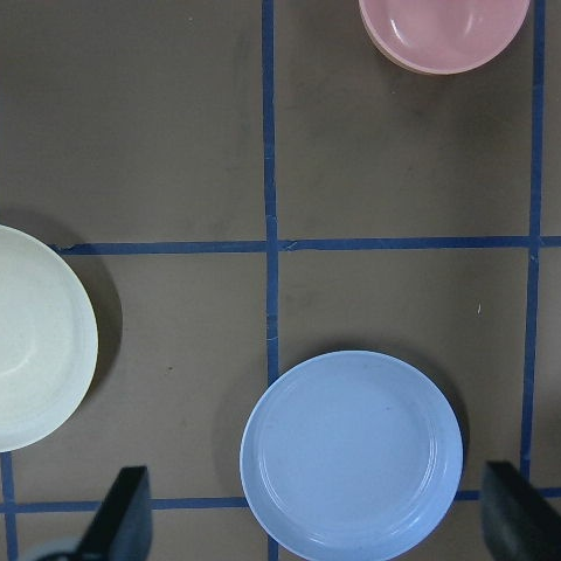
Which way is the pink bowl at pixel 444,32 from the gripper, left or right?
right
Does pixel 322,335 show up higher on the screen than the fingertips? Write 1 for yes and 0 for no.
1
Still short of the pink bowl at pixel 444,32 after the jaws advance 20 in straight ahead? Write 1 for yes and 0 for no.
0
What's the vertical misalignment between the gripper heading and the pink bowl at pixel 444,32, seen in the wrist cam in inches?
9.3 in up
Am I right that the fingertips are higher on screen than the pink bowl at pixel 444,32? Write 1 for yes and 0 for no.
0
